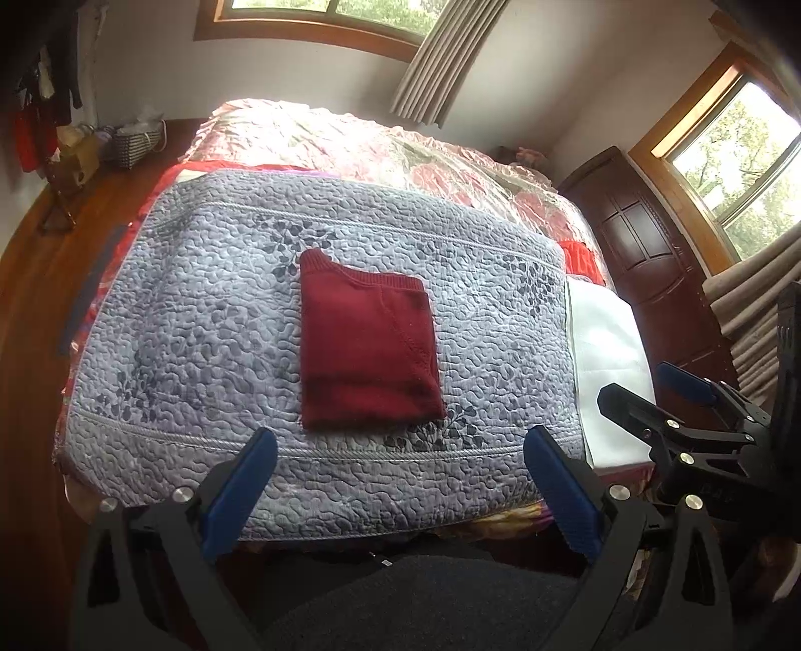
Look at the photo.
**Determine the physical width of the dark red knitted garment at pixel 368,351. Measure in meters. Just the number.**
0.244

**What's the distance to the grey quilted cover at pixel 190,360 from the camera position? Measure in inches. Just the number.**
16.5

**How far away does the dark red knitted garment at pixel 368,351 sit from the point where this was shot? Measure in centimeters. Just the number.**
52.0

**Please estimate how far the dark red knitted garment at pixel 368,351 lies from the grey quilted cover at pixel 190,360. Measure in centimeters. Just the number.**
30.7

